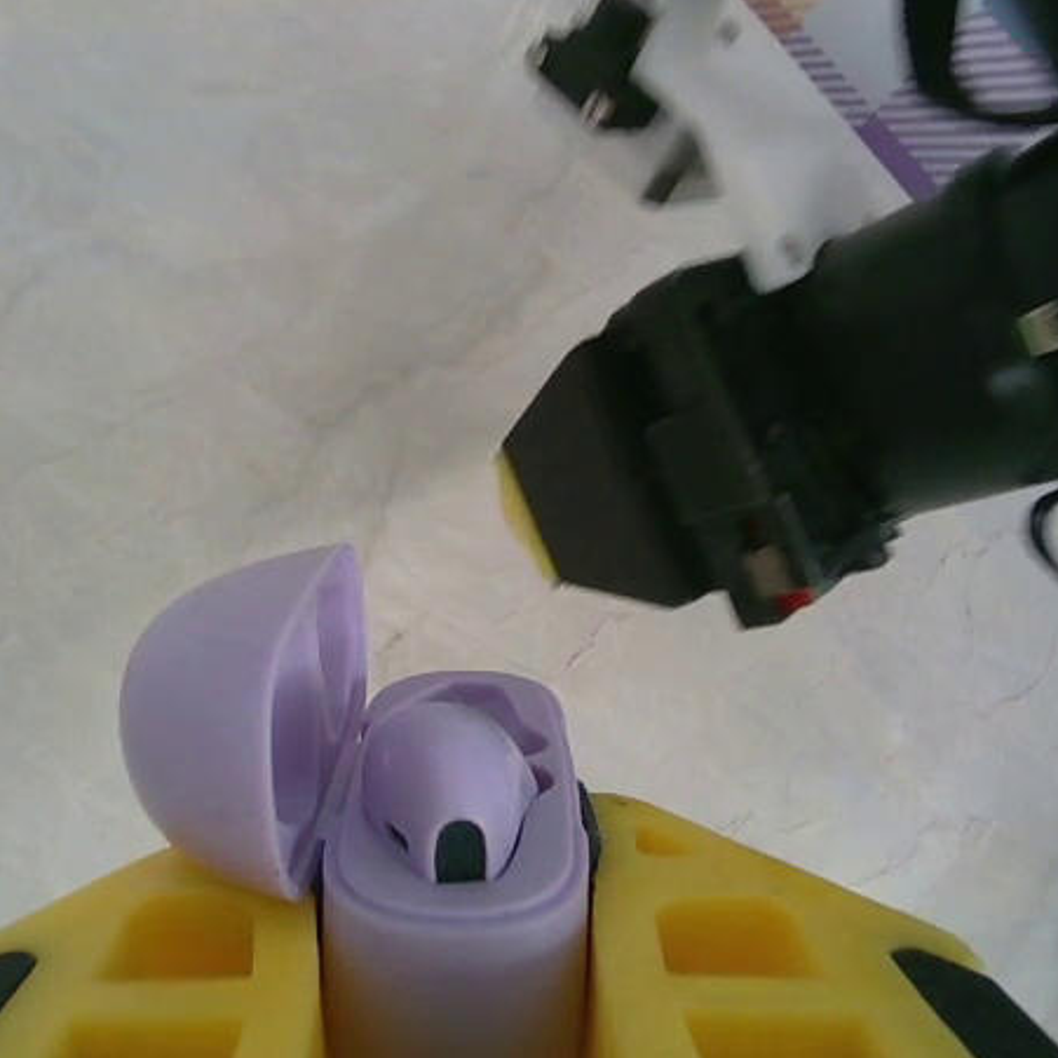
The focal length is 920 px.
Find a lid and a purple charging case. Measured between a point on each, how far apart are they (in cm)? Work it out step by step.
Lid: at (245, 683), depth ≈ 6.4 cm
Purple charging case: at (261, 761), depth ≈ 6.2 cm
Gap in the image plane ≈ 0.5 cm
Depth gap = 6.4 - 6.2 = 0.2 cm
Distance = sqrt(gap in the image plane^2 + depth gap^2) = sqrt(0.5^2 + 0.2^2) = 0.5 cm
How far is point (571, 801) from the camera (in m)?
0.071
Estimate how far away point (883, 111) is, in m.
0.654
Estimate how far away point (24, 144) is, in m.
0.337
